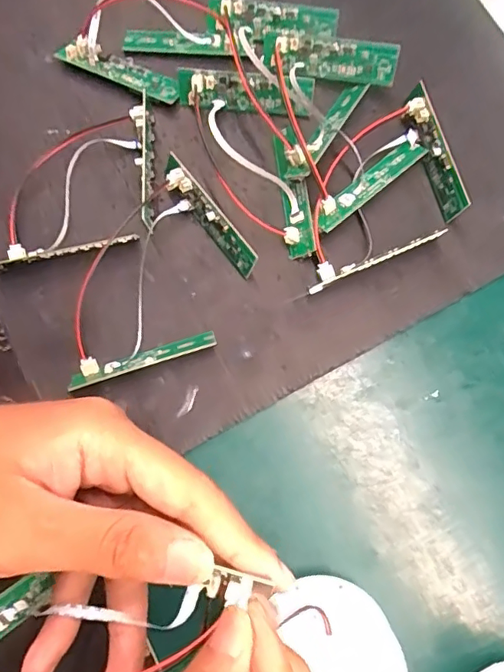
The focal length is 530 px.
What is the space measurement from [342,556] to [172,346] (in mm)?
146

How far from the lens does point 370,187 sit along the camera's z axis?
1.006ft

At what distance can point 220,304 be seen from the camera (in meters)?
0.302

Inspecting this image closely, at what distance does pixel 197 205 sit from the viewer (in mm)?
303

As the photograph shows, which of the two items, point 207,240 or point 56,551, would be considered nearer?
point 56,551

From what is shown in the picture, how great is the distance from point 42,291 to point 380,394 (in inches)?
8.17

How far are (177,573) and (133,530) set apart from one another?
0.065 feet

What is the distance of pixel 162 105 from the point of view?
0.323 meters

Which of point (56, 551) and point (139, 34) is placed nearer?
point (56, 551)

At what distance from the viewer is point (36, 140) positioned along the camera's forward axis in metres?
0.328

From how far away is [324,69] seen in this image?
1.045 feet

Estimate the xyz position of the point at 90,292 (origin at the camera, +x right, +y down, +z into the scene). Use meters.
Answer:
(-0.093, -0.025, 0.302)

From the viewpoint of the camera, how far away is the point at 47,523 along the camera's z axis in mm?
162

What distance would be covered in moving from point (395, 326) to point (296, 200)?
0.303 feet

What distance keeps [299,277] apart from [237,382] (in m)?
0.070

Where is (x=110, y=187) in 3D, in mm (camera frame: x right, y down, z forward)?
(-86, -90, 319)

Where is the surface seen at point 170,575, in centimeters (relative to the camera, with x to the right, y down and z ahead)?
(-2.6, 7.6, 16.8)

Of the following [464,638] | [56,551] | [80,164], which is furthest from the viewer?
[80,164]

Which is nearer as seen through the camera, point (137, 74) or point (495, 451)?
point (495, 451)

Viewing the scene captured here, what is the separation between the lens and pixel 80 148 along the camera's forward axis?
31.0 centimetres

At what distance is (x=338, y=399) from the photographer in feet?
0.981

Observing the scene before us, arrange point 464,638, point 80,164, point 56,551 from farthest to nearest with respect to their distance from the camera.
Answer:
point 80,164 → point 464,638 → point 56,551

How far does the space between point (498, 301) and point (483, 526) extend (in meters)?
0.126
